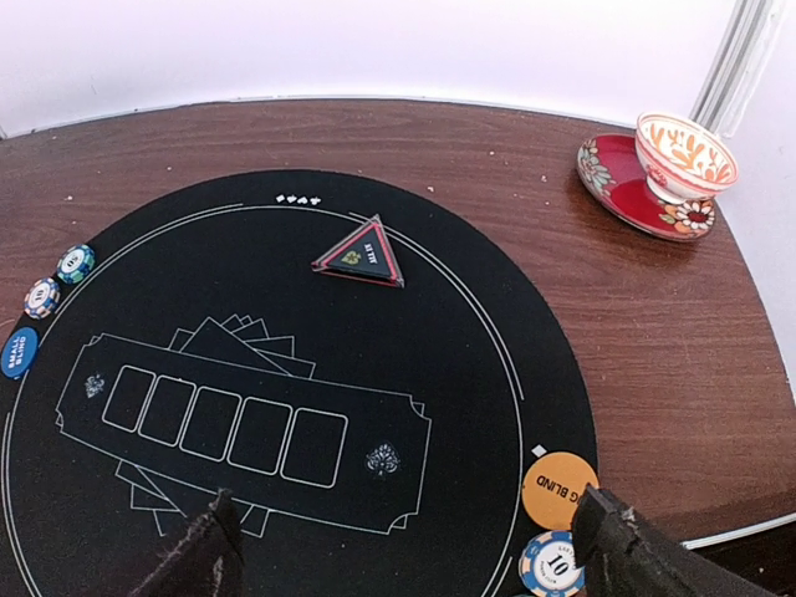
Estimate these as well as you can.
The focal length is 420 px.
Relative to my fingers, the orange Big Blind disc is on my right.
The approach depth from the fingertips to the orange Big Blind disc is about 9.8cm.
